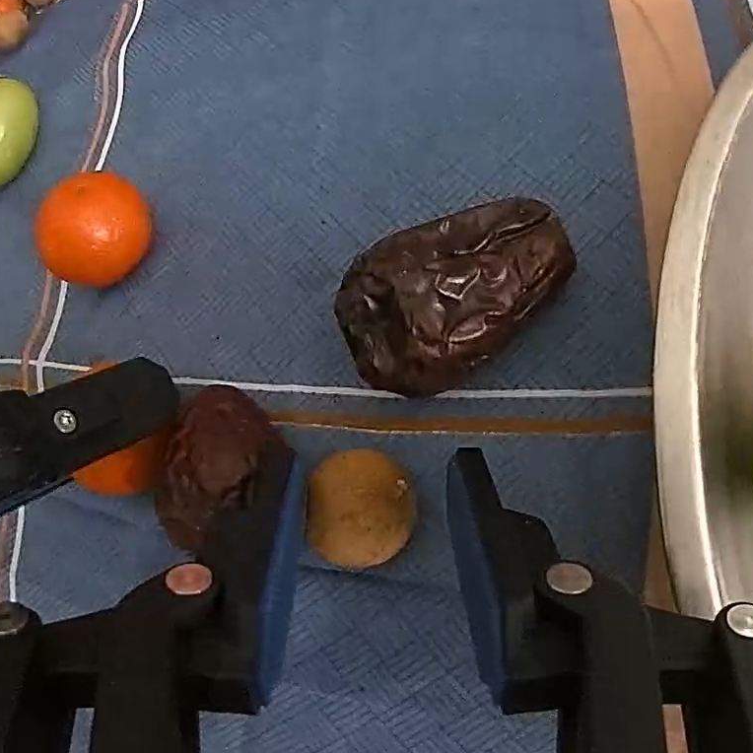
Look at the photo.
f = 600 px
> If I put my fingers on the left side of the wrinkled dried date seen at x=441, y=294, from the camera's view, are they between the wrinkled dried date and the orange seen at x=96, y=223?
yes
> If the robot collected items in top-down order as shown in the photo, which of the small brown round fruit seen at x=359, y=494 or the orange seen at x=96, y=223 would be collected later?
the small brown round fruit
> Suppose the wrinkled dried date and the orange seen at x=96, y=223 switched positions. On which side of the orange seen at x=96, y=223 would the wrinkled dried date then be, right or left?
left
> With y measured downward from the top of the image, whose center has the lower y number, the wrinkled dried date or the small brown round fruit seen at x=359, y=494?
the wrinkled dried date
